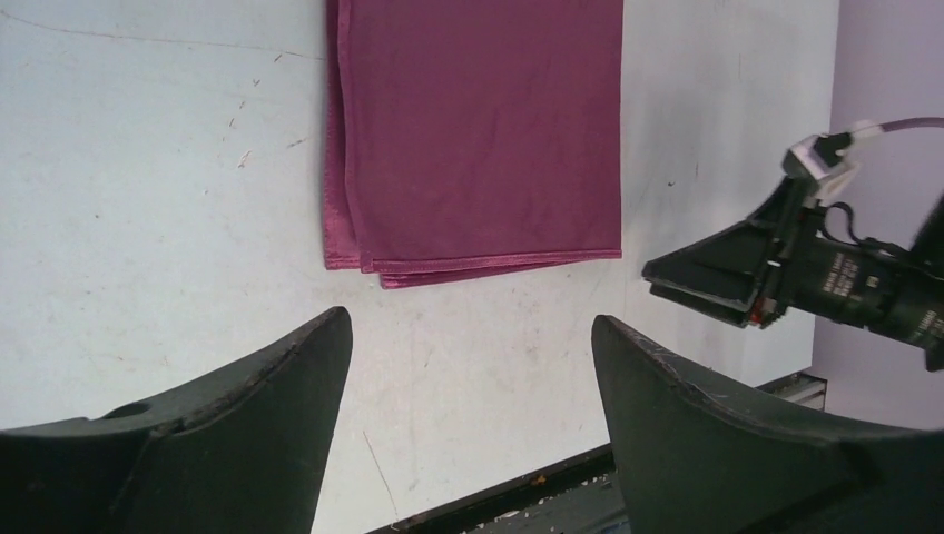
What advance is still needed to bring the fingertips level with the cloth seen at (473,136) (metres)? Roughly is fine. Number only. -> 0.21
